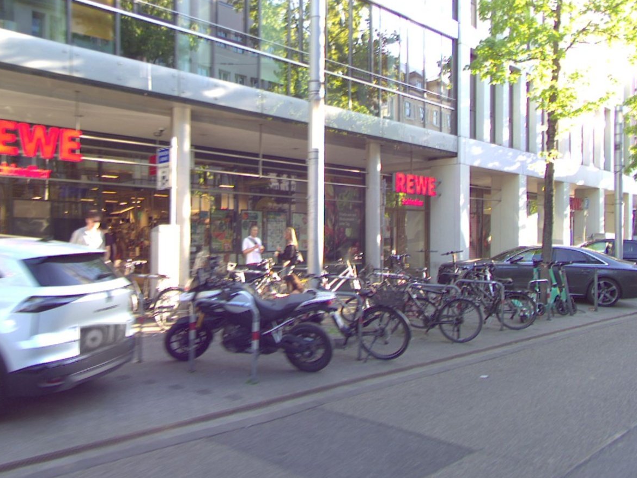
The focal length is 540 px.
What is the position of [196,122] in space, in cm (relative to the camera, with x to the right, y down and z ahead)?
(-277, -255, 1203)

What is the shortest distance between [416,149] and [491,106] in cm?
301

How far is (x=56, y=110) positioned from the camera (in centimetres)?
1049

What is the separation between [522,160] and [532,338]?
12.4 meters

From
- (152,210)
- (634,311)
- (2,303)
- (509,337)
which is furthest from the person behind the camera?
(152,210)

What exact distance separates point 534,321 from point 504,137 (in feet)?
35.0

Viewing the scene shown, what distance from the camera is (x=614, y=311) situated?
13.6 meters

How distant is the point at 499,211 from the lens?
2126 centimetres

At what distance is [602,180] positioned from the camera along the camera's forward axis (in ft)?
86.4

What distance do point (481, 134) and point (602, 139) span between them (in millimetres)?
11050

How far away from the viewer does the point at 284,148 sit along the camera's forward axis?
1587 cm

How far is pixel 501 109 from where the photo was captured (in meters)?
19.8

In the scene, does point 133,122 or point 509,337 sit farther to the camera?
point 133,122

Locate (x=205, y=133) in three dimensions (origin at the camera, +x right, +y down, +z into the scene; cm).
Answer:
(-286, -256, 1338)

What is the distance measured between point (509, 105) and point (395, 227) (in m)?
5.61

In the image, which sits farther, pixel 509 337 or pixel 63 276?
pixel 509 337

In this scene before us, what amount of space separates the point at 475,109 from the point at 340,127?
7191mm

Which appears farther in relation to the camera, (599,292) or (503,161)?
(503,161)

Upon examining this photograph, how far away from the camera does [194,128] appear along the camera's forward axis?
41.4 ft

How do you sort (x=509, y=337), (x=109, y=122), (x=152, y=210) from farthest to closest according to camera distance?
(x=152, y=210), (x=109, y=122), (x=509, y=337)

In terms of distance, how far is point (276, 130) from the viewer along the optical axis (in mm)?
13477

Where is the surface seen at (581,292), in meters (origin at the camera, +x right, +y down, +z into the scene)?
(6.69, 1.34, 15.13)

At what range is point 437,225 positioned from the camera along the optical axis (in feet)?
60.1
